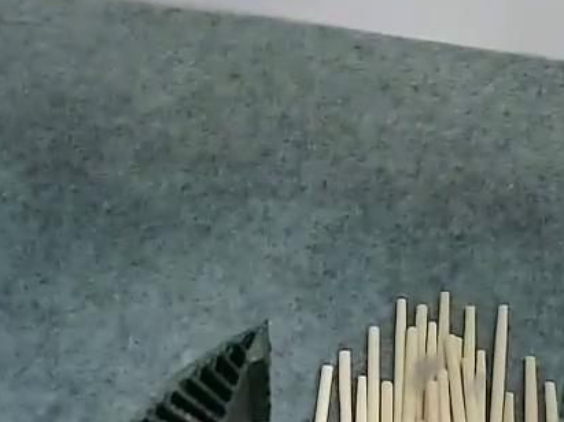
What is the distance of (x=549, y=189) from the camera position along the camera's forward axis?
0.357m

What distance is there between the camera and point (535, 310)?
12.73 inches

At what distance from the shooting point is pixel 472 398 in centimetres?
28.6

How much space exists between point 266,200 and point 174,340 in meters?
0.091

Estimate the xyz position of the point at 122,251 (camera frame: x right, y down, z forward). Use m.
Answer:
(-0.081, 0.021, 0.319)

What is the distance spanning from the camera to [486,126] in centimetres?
37.4

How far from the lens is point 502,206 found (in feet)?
1.158

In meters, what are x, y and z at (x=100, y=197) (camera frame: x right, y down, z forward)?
(-0.096, -0.007, 0.334)

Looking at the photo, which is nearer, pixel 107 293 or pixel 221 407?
pixel 221 407

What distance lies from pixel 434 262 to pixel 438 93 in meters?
0.109

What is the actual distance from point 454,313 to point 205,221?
0.457ft

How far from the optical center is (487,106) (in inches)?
14.91

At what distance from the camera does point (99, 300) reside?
1.007ft

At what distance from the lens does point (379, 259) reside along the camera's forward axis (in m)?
0.337

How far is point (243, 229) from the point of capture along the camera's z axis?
0.330 m

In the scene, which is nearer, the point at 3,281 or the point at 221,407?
the point at 221,407

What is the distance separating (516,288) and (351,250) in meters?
0.090

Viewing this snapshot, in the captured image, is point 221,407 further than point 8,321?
No

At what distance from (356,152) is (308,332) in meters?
0.113

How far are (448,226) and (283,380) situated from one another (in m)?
0.128

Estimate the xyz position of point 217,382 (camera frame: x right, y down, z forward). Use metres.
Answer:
(-0.012, 0.031, 0.112)
